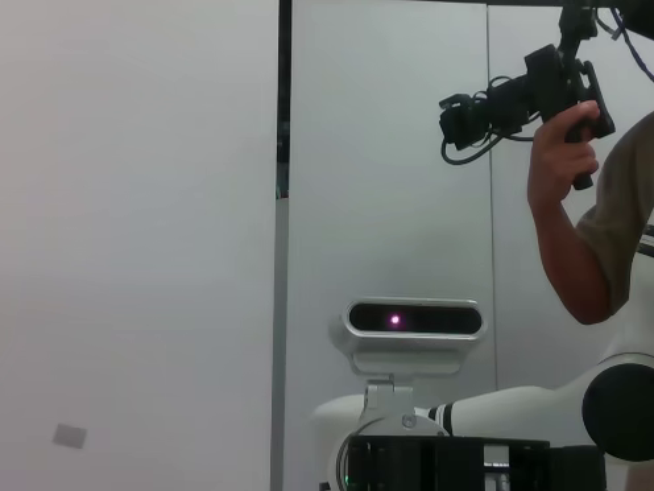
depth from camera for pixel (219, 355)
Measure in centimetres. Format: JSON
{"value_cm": 84.7}
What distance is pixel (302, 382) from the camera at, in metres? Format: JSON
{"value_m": 1.456}
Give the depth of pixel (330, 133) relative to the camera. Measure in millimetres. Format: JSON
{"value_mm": 1557}
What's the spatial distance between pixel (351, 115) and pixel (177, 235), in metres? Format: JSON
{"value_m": 0.780}
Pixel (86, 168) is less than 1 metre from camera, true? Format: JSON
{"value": true}
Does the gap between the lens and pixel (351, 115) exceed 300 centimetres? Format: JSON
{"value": false}
